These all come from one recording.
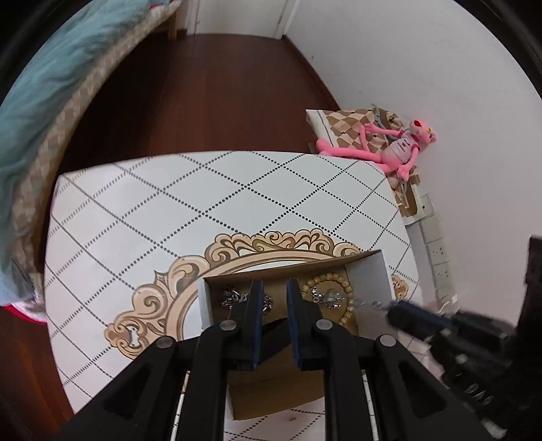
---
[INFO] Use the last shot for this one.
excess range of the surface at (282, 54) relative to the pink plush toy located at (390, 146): 27 inches.
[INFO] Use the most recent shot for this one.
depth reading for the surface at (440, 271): 23 inches.
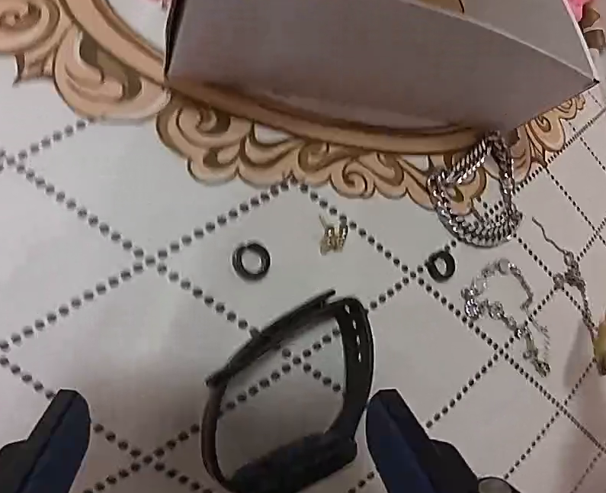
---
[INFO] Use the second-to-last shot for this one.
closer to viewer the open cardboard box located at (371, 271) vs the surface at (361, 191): The open cardboard box located at (371, 271).
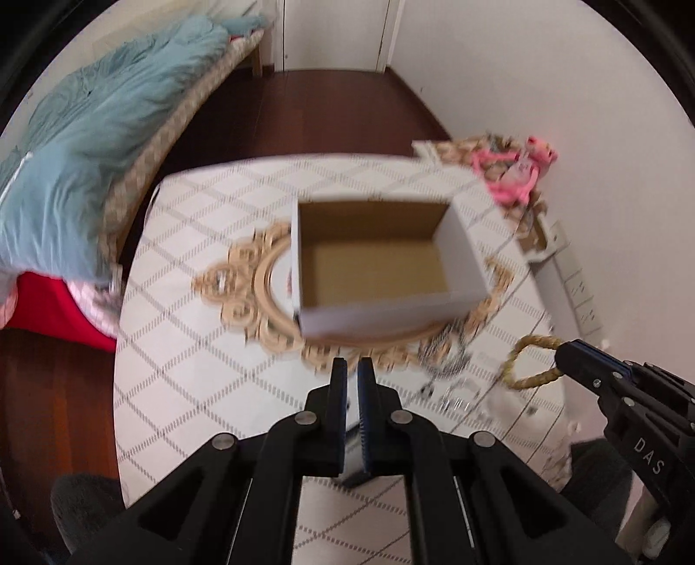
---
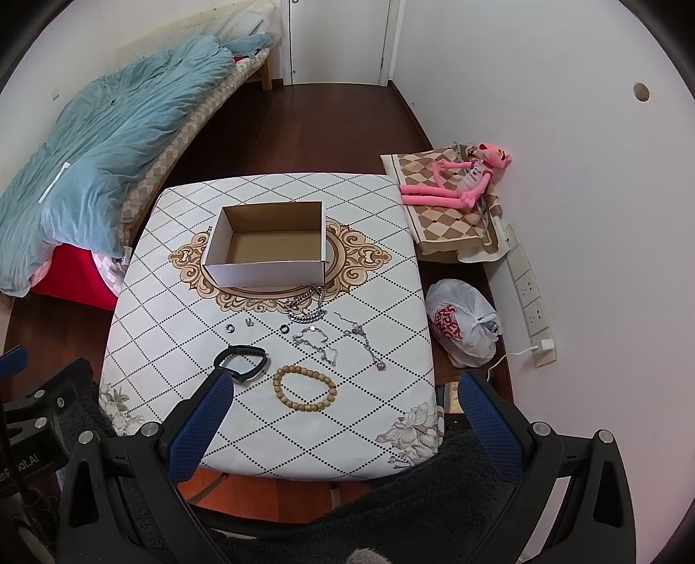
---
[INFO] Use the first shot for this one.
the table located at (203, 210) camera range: 9 inches.
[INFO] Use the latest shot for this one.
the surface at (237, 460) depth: 12 inches.
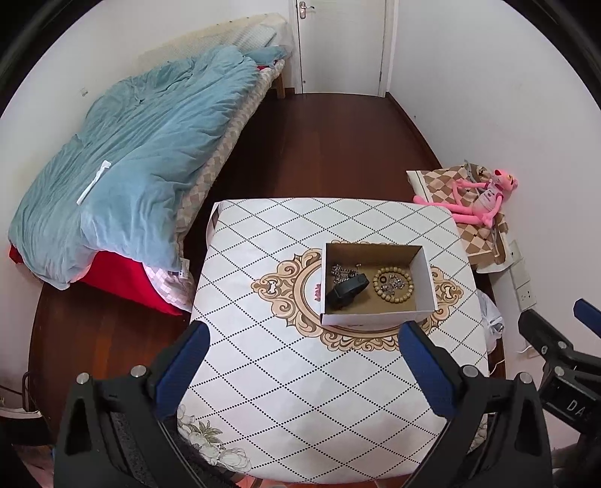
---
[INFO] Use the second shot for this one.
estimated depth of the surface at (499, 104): 8 inches.
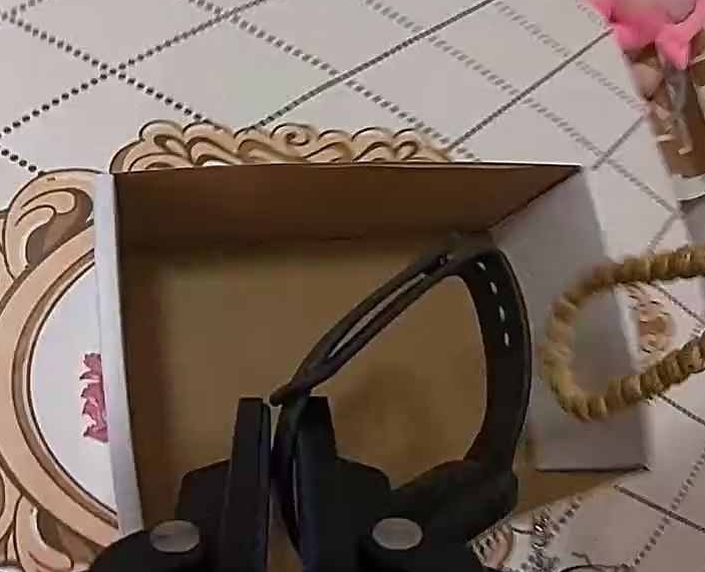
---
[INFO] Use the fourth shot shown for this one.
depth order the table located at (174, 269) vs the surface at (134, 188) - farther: The surface at (134, 188).
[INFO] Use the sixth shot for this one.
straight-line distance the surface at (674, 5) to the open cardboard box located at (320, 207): 26 inches.
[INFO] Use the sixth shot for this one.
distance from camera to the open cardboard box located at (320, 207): 9 inches.
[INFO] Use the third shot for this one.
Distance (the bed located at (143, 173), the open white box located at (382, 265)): 21 inches.
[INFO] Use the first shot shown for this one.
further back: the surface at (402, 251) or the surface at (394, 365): The surface at (402, 251).
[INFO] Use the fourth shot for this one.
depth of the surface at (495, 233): 30 inches.
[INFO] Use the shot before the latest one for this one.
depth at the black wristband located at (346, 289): 14 inches.
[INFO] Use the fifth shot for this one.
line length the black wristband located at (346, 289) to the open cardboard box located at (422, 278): 6 inches.
